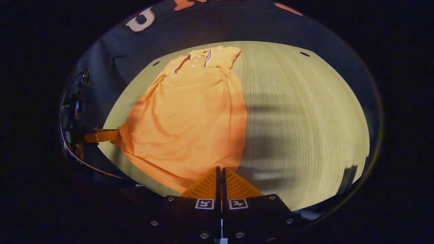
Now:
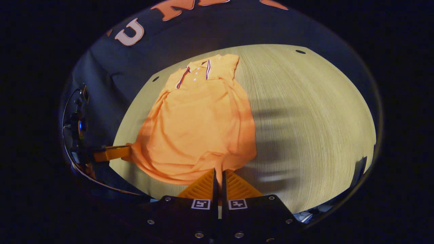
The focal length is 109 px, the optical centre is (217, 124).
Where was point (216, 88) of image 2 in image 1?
[212, 75]
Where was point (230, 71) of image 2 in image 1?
[229, 61]
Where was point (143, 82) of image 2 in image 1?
[143, 66]
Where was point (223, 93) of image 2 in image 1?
[217, 80]
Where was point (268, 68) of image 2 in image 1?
[267, 63]
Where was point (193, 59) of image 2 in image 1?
[195, 48]
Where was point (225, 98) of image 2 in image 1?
[219, 85]
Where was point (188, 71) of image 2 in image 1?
[188, 58]
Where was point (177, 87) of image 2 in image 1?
[175, 72]
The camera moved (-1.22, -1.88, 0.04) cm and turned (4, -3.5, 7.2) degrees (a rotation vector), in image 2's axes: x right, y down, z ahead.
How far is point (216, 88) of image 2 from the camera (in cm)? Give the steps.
Match in image 1: (212, 75)
Lens distortion: too large to triangulate
Depth by eye ≈ 26.5 cm
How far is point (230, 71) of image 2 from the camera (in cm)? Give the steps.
Match in image 1: (229, 61)
Lens distortion: too large to triangulate
Depth by eye ≈ 28.5 cm
